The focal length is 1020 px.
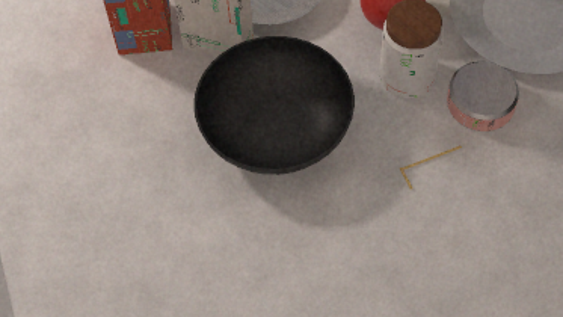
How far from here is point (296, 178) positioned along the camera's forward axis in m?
1.201

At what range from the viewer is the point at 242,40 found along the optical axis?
124.0 cm

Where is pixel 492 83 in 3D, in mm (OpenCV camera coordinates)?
(256, -90, 1215)

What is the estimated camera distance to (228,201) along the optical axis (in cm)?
119.0

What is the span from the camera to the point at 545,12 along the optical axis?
51.33 inches

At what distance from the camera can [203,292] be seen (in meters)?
1.137

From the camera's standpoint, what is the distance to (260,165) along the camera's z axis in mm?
1195

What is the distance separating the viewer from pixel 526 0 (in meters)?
1.314

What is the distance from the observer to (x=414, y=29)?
1155 millimetres
